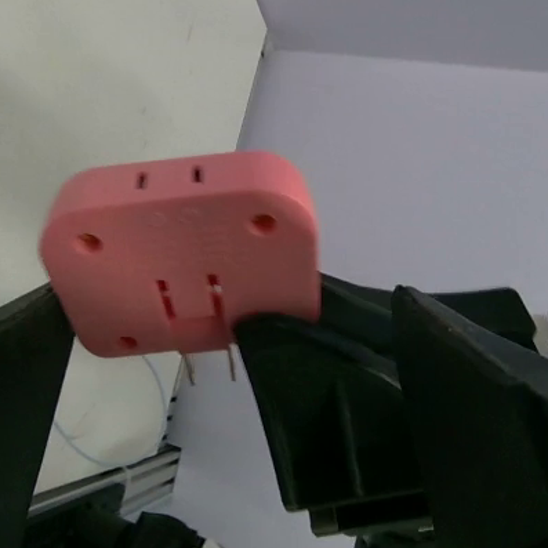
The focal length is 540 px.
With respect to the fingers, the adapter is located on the left.
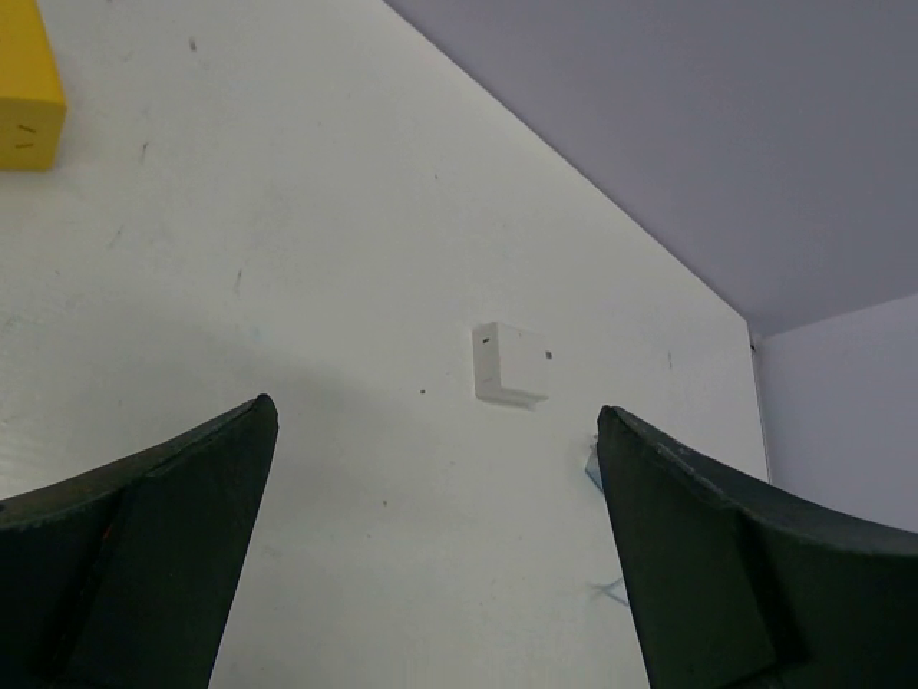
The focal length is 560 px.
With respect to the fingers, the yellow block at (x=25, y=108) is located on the left.
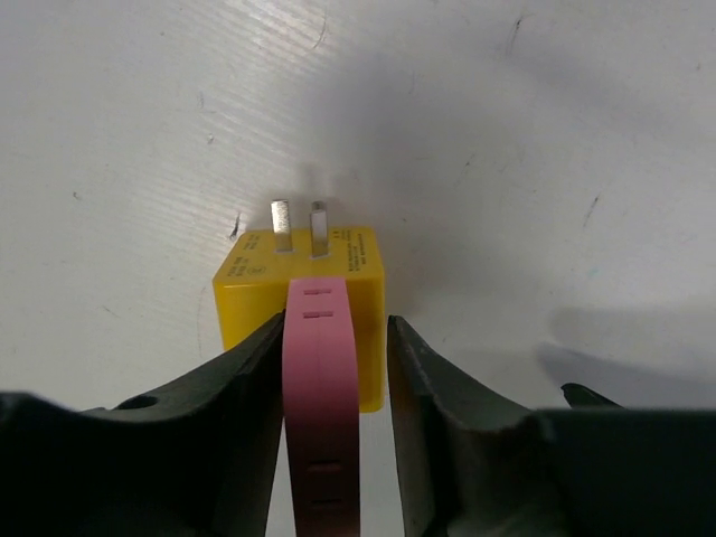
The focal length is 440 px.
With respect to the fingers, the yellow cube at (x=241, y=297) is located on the left.
